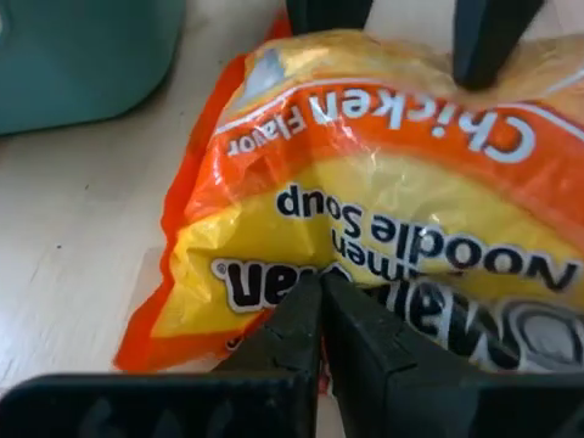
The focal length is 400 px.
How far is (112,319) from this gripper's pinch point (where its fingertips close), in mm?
65

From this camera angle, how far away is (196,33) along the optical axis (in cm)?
18.8

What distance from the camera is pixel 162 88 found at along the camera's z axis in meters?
0.171

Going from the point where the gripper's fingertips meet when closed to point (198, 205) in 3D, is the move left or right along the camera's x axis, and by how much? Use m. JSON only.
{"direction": "left", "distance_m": 0.033}

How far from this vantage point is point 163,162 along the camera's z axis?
148 mm

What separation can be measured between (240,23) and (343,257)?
0.141 meters

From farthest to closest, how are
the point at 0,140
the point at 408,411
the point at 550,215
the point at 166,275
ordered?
the point at 0,140 → the point at 166,275 → the point at 550,215 → the point at 408,411

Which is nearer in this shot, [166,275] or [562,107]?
[562,107]

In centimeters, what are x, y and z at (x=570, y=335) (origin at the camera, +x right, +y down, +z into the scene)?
(5.7, 2.4, 8.1)

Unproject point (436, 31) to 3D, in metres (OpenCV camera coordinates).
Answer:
(0.059, -0.078, 0.163)

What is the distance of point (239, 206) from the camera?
0.095 meters

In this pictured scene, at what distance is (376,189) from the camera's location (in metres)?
0.092

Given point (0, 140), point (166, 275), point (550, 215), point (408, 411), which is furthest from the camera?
point (0, 140)

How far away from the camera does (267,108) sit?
99 mm

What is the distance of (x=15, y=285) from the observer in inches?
5.17

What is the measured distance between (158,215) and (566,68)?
12.4 cm

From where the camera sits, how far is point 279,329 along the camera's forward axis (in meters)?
0.072

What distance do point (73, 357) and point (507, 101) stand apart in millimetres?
135

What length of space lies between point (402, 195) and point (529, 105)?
1.37 inches

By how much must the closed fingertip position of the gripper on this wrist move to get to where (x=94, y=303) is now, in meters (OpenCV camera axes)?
(-0.071, 0.007, 0.014)

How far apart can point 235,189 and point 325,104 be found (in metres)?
0.030

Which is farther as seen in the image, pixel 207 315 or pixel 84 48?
pixel 84 48

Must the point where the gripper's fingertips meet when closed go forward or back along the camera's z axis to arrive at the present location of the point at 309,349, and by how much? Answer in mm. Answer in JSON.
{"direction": "back", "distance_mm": 45}

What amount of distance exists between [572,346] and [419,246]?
0.036m

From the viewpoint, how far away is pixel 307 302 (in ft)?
0.280

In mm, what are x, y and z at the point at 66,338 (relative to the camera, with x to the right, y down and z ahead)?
(-69, 37, 119)

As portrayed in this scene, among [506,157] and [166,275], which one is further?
[166,275]
